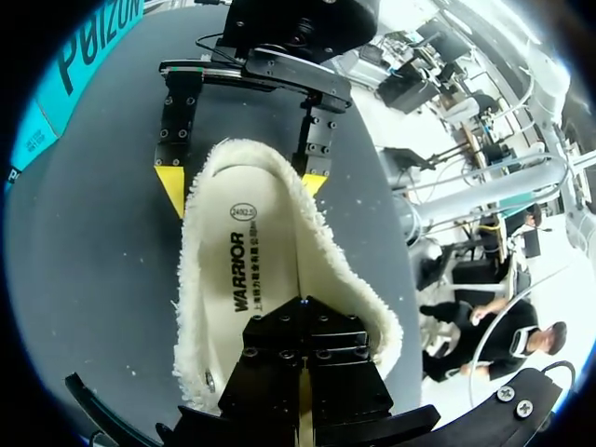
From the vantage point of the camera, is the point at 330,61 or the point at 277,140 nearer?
the point at 277,140

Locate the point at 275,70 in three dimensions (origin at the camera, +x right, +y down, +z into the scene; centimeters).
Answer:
(-1.6, -9.4, 8.8)

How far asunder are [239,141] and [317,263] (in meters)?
0.085

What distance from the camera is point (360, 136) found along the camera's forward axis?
0.239 metres

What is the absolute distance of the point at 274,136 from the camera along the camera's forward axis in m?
0.176

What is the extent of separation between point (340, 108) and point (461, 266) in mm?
2204

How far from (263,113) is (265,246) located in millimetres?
145

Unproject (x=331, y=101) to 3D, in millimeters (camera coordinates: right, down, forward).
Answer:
(21, -89, 117)

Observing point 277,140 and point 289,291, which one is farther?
point 277,140

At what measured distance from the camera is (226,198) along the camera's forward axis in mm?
108

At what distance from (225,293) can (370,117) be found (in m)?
1.898

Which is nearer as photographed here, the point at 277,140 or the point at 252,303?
the point at 252,303

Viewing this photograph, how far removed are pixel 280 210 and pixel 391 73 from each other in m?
2.305

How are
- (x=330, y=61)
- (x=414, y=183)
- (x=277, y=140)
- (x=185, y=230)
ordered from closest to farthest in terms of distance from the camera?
(x=185, y=230) → (x=277, y=140) → (x=330, y=61) → (x=414, y=183)

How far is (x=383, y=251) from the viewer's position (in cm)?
21.2

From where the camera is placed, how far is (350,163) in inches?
8.50

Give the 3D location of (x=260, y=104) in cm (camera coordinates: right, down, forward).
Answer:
(-4.5, -13.2, 17.7)

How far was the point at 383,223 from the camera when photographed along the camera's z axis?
22.1 centimetres

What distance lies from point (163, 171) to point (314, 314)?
11.3 centimetres

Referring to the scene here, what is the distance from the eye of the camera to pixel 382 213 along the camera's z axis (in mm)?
224

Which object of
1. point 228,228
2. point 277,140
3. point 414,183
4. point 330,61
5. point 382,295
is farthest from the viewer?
point 414,183

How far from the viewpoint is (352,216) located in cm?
20.0

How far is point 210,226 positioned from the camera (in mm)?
103
